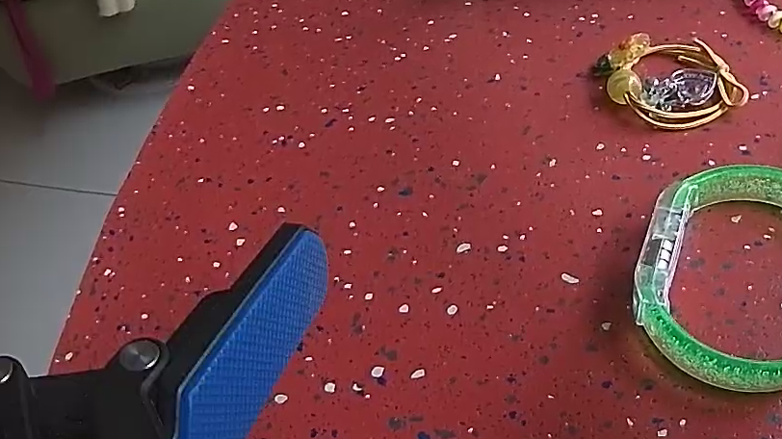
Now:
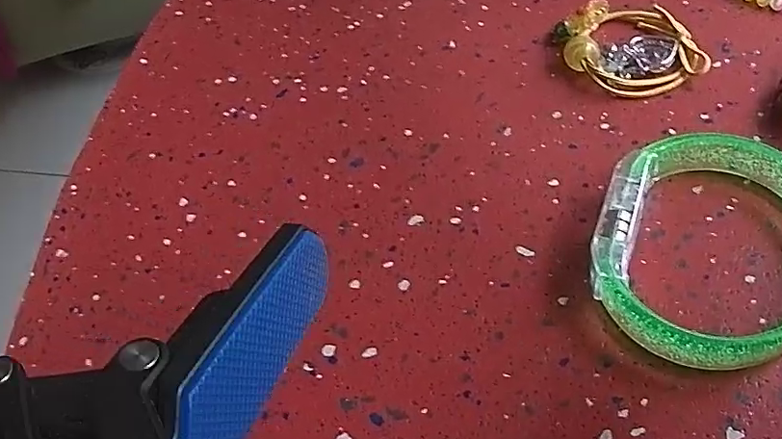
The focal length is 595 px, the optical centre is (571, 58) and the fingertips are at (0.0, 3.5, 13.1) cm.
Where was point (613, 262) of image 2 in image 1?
[655, 289]
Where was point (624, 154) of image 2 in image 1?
[665, 186]
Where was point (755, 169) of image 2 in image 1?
out of view
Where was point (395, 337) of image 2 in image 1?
[443, 360]
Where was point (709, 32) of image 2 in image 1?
[747, 65]
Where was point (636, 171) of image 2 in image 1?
[677, 202]
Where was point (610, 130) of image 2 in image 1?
[651, 162]
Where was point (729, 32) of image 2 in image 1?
[767, 65]
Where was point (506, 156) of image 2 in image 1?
[551, 187]
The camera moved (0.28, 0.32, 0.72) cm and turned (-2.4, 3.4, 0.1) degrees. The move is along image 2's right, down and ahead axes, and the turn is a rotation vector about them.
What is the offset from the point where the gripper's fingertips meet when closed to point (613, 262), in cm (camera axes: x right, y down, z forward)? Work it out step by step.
Match in image 1: (655, 289)
Lens distortion: small
With the camera's turn undone = (655, 289) rotated by (2.4, -3.4, -0.1) degrees = (619, 259)
Disparity in x = 619 − 613 = 6 px, too small to triangulate
Estimated depth ≈ 14.9 cm
Right of the camera ≈ 1.1 cm
Down from the camera ≈ 5.3 cm
From the fingertips = (right, down, depth) − fingertips = (1.1, 5.3, 14.9) − (0.0, 3.5, 13.1) = (1.1, 1.8, 1.8) cm
Would the fingertips close on that exact spot? no
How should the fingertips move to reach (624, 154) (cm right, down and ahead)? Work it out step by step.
Match in image 1: (665, 186)
Lens distortion: small
With the camera's turn undone = (665, 186) rotated by (2.4, -3.4, -0.1) degrees = (629, 159)
Disparity in x = 629 − 624 = 5 px, too small to triangulate
Estimated depth ≈ 19.7 cm
Right of the camera = (x − centre x) × depth ÷ focal length = (624 − 571) × 19.7 ÷ 595 = 1.8 cm
Down from the camera = (y − centre y) × depth ÷ focal length = (154 − 58) × 19.7 ÷ 595 = 3.2 cm
From the fingertips = (right, down, depth) − fingertips = (1.8, 3.2, 19.7) − (0.0, 3.5, 13.1) = (1.8, -0.3, 6.6) cm
Would the fingertips close on that exact spot? no
